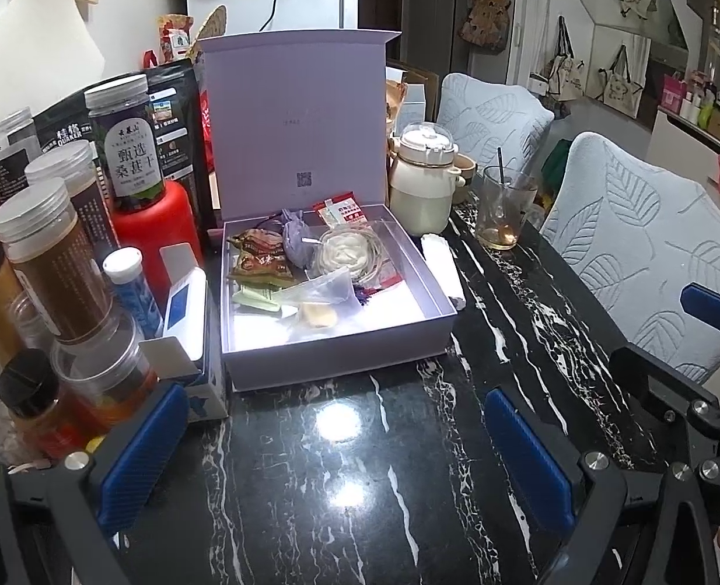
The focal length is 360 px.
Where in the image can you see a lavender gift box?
[335, 361]

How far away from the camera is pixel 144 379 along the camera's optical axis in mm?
232

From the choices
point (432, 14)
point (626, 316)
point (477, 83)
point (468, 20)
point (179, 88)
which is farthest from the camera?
point (432, 14)

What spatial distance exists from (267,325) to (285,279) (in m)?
0.060

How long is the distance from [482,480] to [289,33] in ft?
1.583

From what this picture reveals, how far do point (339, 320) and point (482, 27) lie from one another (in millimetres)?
2278

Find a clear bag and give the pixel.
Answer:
(321, 303)

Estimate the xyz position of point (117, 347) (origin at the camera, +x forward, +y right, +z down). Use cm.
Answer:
(21.3, -17.3, 4.1)

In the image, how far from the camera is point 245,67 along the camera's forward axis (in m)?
0.340

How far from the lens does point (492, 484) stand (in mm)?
262

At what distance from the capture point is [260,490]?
0.250m

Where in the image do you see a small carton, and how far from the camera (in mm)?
(187, 318), 266 mm

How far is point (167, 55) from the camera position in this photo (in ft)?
2.008

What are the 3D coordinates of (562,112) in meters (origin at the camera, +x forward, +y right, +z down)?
(1.760, 1.281, -1.087)

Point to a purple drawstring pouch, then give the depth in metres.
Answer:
[297,242], 0.405 metres

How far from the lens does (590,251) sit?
1.671 ft

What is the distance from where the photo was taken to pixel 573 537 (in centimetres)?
4.8

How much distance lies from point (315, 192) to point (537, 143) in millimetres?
460

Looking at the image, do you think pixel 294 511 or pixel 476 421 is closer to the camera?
pixel 294 511

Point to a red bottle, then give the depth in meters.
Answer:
(154, 230), 0.280 meters

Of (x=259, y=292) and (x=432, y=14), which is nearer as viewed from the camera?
(x=259, y=292)

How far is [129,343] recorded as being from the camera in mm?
218
